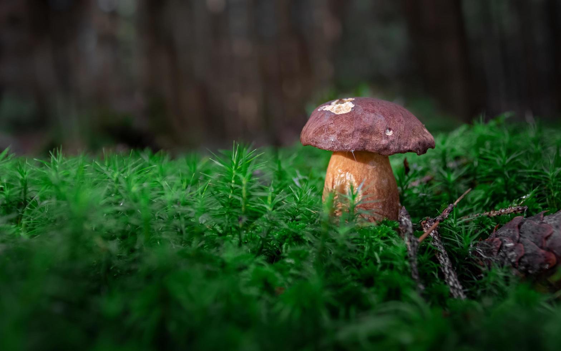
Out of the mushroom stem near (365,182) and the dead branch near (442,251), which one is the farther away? That's the mushroom stem.
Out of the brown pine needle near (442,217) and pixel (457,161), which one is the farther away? That's pixel (457,161).
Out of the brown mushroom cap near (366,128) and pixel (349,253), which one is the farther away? That's the brown mushroom cap near (366,128).
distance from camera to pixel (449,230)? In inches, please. 7.6 in or so.
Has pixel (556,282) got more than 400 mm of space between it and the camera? No
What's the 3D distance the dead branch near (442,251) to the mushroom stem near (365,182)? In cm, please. 7.0 cm or so.
